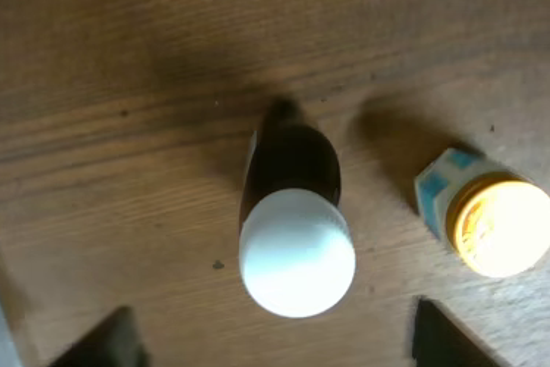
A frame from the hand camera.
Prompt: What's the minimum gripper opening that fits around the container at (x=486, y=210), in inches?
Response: Approximately 1.5 inches.

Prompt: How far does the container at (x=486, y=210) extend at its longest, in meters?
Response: I'd guess 0.059 meters.

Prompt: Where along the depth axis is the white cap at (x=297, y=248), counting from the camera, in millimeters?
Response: It's about 119 millimeters away.

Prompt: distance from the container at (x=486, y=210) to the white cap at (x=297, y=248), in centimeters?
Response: Looks like 9.8 centimeters.

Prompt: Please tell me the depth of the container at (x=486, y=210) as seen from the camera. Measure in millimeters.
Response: Roughly 180 millimeters.

